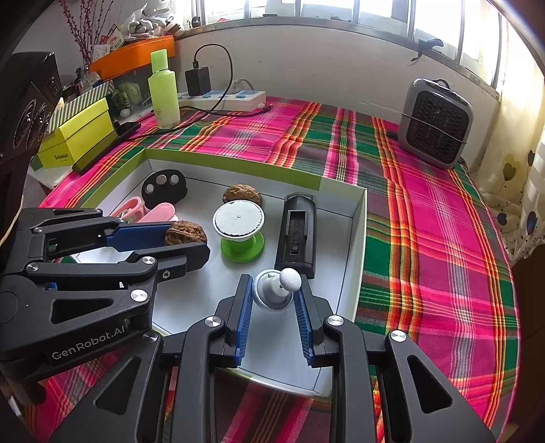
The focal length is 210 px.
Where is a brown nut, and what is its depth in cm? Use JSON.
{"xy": [237, 191], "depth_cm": 15.6}
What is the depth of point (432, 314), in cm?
11.5
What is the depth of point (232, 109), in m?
0.352
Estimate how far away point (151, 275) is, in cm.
8.6
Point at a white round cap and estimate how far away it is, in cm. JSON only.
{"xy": [290, 279], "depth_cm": 9.9}
